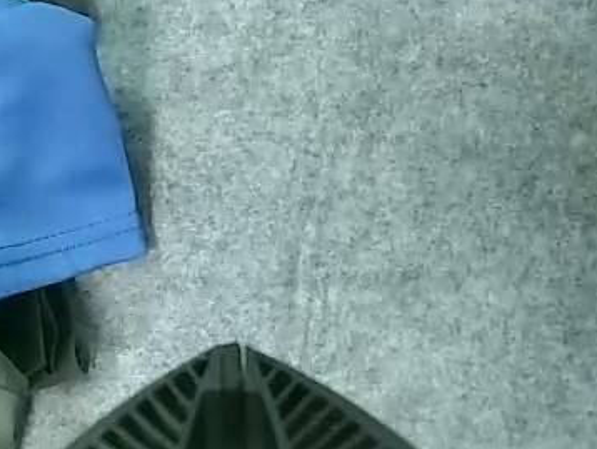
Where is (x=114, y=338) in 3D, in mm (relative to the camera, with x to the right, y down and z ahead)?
(-70, 43, 282)

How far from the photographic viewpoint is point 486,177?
0.27 m

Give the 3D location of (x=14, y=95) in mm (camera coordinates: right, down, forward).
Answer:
(-93, -42, 247)

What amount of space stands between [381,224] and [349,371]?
0.06 metres

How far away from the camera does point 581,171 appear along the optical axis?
0.27 m

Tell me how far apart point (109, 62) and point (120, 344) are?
107mm

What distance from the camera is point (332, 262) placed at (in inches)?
10.87

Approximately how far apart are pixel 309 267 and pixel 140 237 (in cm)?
6.3

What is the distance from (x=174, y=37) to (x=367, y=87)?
0.08 m

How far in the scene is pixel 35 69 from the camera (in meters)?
0.25

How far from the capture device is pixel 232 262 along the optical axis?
11.01 inches

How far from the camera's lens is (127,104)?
0.939 feet

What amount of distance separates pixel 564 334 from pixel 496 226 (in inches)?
1.76

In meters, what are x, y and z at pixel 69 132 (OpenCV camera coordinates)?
(-0.078, -0.031, 0.257)

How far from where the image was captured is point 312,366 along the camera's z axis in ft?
0.91

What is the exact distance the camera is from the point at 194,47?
0.28m

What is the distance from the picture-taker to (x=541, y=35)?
0.27 meters

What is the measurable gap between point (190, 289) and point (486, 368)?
0.11 m
